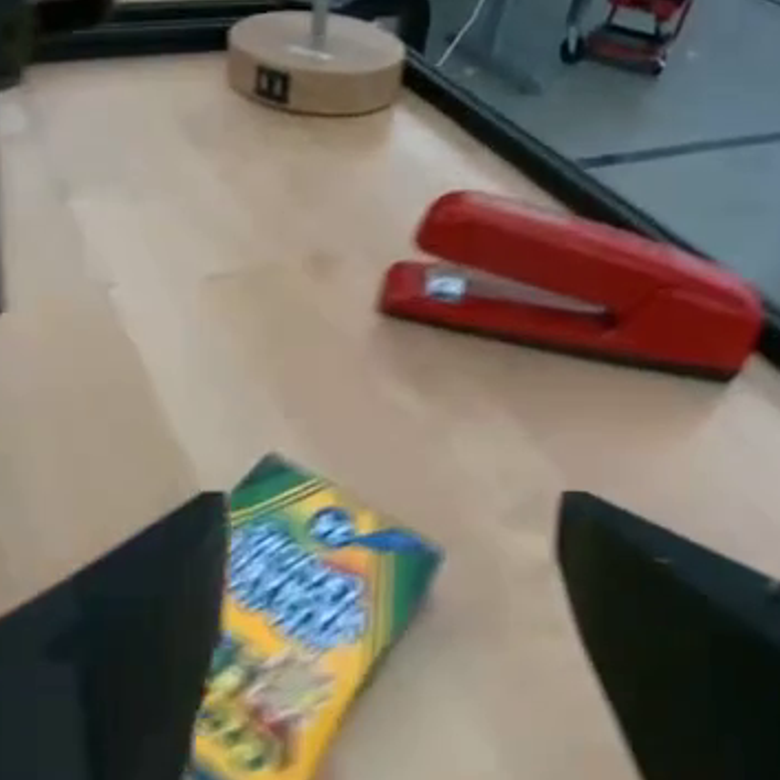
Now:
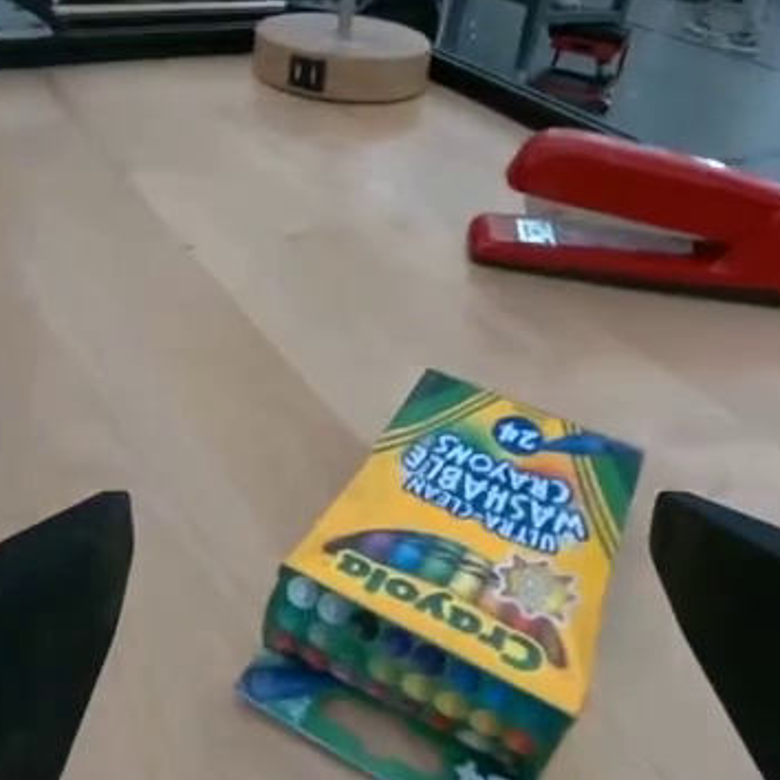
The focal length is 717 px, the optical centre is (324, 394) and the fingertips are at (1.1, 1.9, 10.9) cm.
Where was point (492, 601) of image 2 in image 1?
[250, 697]
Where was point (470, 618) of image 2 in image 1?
[220, 715]
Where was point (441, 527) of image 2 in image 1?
[230, 620]
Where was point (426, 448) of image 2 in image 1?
[242, 536]
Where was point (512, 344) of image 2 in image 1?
[394, 407]
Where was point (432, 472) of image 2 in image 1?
[240, 562]
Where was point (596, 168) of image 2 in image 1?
[496, 235]
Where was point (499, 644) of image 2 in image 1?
[232, 745]
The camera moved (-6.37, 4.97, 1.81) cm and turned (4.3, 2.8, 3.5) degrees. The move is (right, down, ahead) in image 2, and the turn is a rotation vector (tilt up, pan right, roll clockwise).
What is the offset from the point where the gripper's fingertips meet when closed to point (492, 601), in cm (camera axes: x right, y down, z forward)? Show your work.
Same point in image 1: (250, 697)
Lens distortion: small
Corrected for the turn = (250, 697) rotated by (-4.3, -2.8, -3.5) degrees = (232, 770)
Parallax in x = 232 - 492 = -260 px
Pixels from centre = 232 - 324 = -92 px
Depth = (focal length * move right - pixels from centre * move ahead) / parallax = (717 * (-6.37) - (-92) * 1.81) / (-260) = (-4567.29 - (-166.52)) / (-260) = -4400.77 / (-260) = 16.9 cm
Right of the camera = (x - centre x) * depth / focal length = (492 - 324) * 16.9 / 717 = 4.0 cm
Down from the camera = (y - centre y) * depth / focal length = (601 - 394) * 16.9 / 717 = 4.9 cm
From the fingertips = (right, down, depth) - fingertips = (4.0, 4.9, 16.9) - (1.1, 1.9, 10.9) = (2.9, 3.0, 6.0) cm
Is that point where the fingertips would close? no
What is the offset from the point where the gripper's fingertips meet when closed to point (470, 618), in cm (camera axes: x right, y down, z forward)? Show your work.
Same point in image 1: (220, 715)
Lens distortion: small
Corrected for the turn = (220, 715) rotated by (-4.3, -2.8, -3.5) degrees = (202, 792)
Parallax in x = 202 - 470 = -268 px
Pixels from centre = 202 - 324 = -122 px
Depth = (focal length * move right - pixels from centre * move ahead) / parallax = (717 * (-6.37) - (-122) * 1.81) / (-268) = (-4567.29 - (-220.82)) / (-268) = -4346.47 / (-268) = 16.2 cm
Right of the camera = (x - centre x) * depth / focal length = (470 - 324) * 16.2 / 717 = 3.3 cm
Down from the camera = (y - centre y) * depth / focal length = (618 - 394) * 16.2 / 717 = 5.1 cm
From the fingertips = (right, down, depth) - fingertips = (3.3, 5.1, 16.2) - (1.1, 1.9, 10.9) = (2.2, 3.2, 5.3) cm
Is that point where the fingertips would close? no
